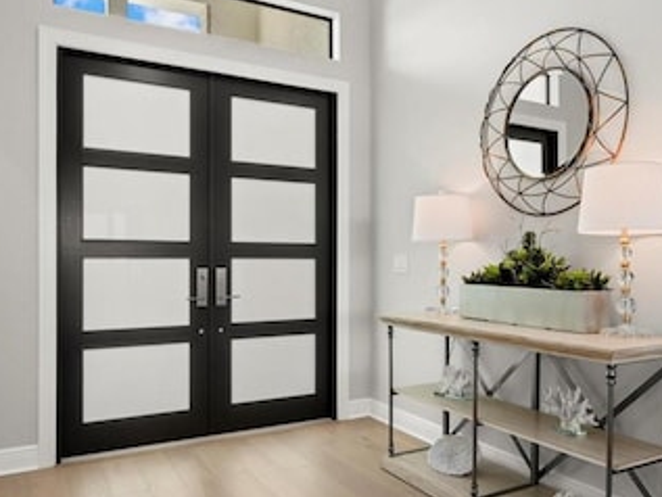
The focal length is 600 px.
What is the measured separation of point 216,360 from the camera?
368cm

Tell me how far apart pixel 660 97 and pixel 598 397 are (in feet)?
4.06

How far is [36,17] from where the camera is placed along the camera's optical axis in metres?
3.26

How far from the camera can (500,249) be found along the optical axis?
10.1 ft

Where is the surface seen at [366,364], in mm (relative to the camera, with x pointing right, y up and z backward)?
(251, -804, -4109)

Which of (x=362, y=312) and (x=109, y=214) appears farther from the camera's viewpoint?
(x=362, y=312)

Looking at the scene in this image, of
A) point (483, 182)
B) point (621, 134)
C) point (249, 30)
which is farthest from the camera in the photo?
point (249, 30)

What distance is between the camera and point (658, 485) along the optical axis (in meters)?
2.22

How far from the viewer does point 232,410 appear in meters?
3.70

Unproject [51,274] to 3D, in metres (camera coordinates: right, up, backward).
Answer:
(-1.46, -0.14, -3.22)

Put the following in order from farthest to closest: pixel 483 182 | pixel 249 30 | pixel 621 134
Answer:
pixel 249 30
pixel 483 182
pixel 621 134

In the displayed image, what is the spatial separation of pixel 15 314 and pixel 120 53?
1.51m

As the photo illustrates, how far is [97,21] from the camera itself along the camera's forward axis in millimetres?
3389

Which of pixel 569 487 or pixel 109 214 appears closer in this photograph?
pixel 569 487

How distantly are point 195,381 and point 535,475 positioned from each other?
1996 millimetres

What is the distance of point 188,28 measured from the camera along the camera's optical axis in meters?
3.65

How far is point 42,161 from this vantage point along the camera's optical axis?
3.23 meters

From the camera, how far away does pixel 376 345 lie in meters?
4.11

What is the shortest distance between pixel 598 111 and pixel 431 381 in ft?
5.82

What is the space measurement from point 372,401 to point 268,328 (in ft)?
2.96

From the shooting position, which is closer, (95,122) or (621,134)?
(621,134)

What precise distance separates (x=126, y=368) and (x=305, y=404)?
1.17 meters

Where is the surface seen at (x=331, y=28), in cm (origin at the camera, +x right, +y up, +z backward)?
(1, 149, -419)
